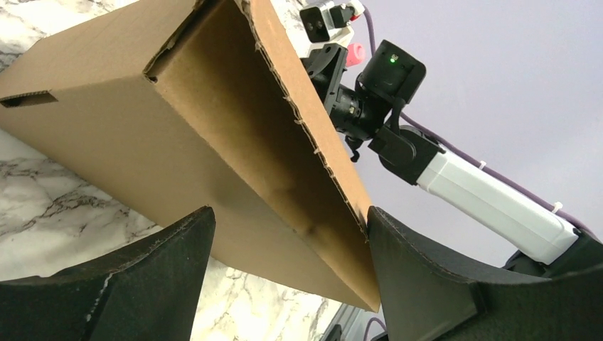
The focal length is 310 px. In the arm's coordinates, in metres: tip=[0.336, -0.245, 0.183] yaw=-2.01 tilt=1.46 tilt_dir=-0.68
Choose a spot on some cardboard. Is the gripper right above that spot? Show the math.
Cardboard: at (162, 97)
Going straight down, the gripper lands at: (289, 213)
Error right in the picture ≈ -0.078 m
Error up in the picture ≈ 0.014 m
Picture right, in the arm's axes = (cos(yaw), sin(yaw)) = (cos(-2.01), sin(-2.01)) = (-0.425, -0.905)
Picture up, in the arm's axes = (-sin(yaw), cos(yaw)) = (0.905, -0.425)
Move = error right * picture right + error up * picture up = -0.078 * (-0.425, -0.905) + 0.014 * (0.905, -0.425) = (0.046, 0.065) m
Target = tip + move = (0.336, -0.245) + (0.046, 0.065) = (0.382, -0.180) m
Length of the move = sqrt(0.046^2 + 0.065^2) = 0.080 m
Lined up (within 0.02 m)? 0.080 >= 0.02, so no
